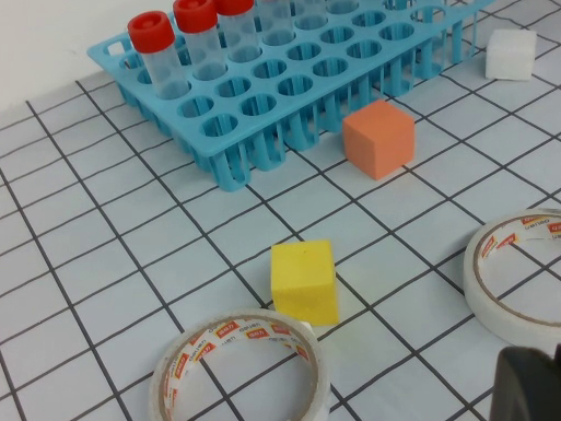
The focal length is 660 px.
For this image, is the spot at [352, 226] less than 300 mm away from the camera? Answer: no
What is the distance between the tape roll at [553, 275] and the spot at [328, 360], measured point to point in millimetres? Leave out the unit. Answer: 138
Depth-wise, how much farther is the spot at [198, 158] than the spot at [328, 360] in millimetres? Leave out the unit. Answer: 138
